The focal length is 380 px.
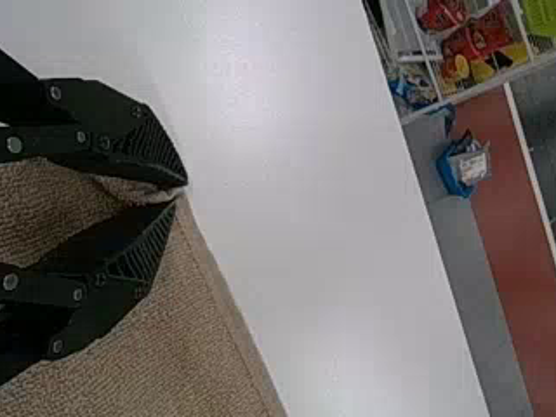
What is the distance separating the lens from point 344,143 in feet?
0.838

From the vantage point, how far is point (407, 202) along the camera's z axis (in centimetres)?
28.3

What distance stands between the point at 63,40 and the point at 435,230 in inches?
64.55

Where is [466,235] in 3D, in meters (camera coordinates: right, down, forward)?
(0.891, 0.127, 1.729)

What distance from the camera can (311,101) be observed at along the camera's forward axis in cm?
24.5

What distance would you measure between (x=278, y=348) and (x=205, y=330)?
0.145ft

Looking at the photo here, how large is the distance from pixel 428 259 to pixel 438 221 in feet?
4.788

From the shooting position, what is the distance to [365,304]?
24.5 centimetres

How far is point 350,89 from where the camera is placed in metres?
0.266

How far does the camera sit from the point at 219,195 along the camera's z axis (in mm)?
201

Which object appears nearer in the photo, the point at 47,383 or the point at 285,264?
the point at 47,383

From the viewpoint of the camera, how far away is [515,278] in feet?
6.290

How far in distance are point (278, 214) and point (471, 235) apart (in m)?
1.798

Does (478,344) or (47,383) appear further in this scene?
(478,344)

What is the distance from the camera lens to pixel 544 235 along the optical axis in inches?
86.18

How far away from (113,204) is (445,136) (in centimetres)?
183.8

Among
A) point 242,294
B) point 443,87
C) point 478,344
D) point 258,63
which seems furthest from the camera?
point 478,344

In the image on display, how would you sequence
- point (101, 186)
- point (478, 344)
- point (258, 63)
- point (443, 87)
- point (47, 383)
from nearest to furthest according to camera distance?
point (47, 383) < point (101, 186) < point (258, 63) < point (443, 87) < point (478, 344)

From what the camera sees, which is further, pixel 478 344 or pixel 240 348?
pixel 478 344

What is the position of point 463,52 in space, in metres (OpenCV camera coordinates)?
(0.591, -0.497, 1.162)

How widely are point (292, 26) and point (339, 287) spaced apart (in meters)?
0.172

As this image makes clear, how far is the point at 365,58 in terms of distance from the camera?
28.0cm

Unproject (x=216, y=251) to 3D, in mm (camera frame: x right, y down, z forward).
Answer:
(-31, 22, 196)
